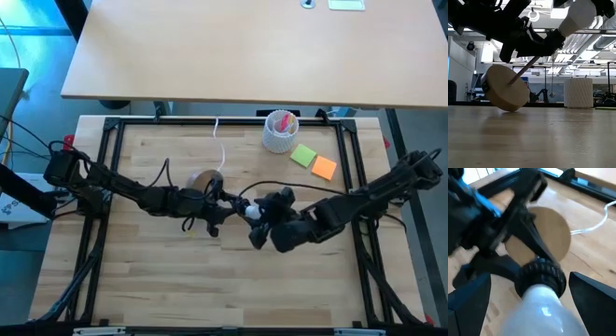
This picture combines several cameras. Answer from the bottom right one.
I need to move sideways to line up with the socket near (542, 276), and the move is 0.014 metres right.
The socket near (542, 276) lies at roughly 0.145 metres from the camera.
